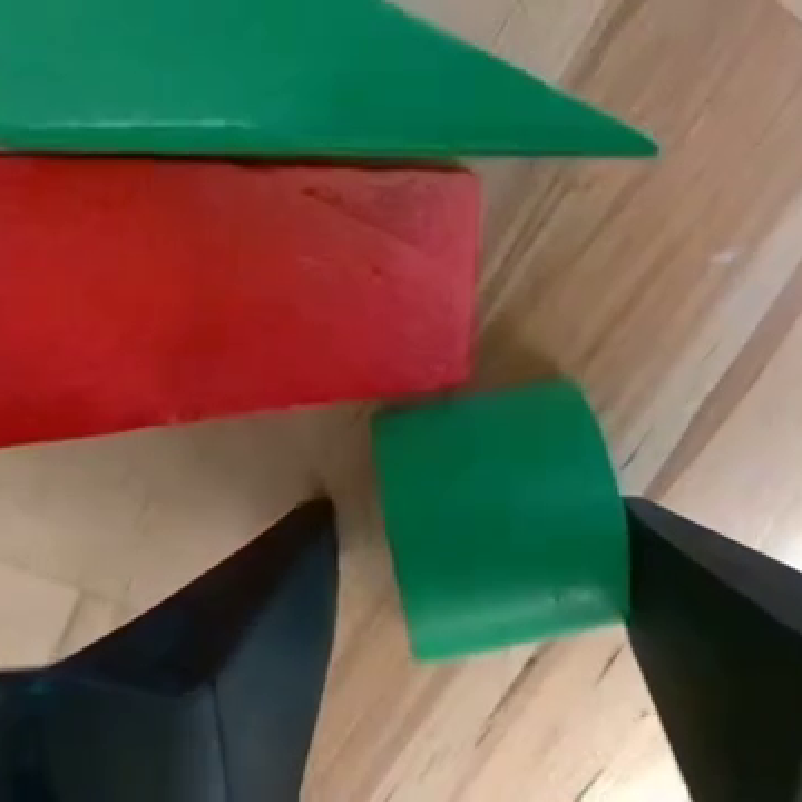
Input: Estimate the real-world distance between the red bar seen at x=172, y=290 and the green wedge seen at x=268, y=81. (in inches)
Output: 1.0in
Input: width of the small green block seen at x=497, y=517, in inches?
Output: 1.1in
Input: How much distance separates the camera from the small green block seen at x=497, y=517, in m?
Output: 0.089m
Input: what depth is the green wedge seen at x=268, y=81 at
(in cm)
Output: 6.1cm
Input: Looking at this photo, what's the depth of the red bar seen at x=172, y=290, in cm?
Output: 7.5cm
